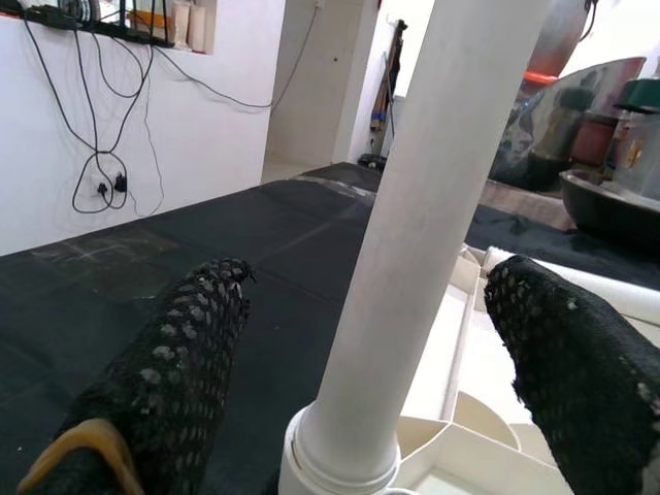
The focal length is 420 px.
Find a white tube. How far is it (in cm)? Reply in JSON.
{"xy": [480, 41], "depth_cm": 10.7}
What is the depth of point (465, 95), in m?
0.11
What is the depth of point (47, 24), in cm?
112.9
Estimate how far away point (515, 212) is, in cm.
100.3
